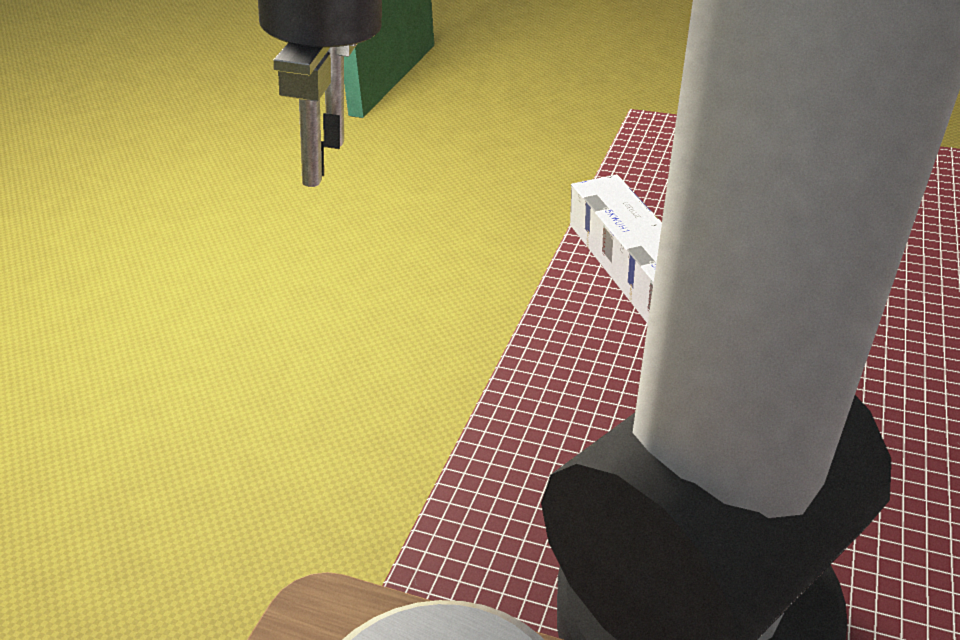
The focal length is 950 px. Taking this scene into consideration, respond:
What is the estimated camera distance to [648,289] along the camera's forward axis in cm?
65.6

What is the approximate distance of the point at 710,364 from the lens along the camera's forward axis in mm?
325

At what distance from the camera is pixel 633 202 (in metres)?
0.73

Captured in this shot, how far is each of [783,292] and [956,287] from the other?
1.549ft

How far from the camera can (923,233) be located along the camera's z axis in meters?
0.75

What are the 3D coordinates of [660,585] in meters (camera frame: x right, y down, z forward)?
(0.072, 0.106, 0.378)

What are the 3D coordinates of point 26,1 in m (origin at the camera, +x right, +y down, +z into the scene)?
(-1.938, -1.361, 4.052)

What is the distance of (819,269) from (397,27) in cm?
306.2

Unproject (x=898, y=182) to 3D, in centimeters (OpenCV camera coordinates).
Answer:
(12.1, -4.0, 27.4)

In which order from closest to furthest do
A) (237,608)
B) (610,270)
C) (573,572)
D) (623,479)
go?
(623,479) < (573,572) < (610,270) < (237,608)

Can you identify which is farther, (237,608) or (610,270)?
(237,608)

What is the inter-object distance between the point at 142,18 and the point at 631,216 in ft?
11.97

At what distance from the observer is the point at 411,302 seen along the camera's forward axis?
2270mm

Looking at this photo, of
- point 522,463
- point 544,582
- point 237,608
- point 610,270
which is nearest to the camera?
point 544,582

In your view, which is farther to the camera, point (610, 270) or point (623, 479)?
point (610, 270)

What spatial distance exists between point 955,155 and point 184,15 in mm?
3588

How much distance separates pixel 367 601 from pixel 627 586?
0.11m

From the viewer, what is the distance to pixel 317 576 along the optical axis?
39.3 cm

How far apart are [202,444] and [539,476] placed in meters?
1.49

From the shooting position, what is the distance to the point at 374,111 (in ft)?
10.15

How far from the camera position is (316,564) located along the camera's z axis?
1.67m

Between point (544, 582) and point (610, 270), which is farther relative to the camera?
point (610, 270)

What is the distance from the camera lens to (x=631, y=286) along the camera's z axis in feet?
2.24
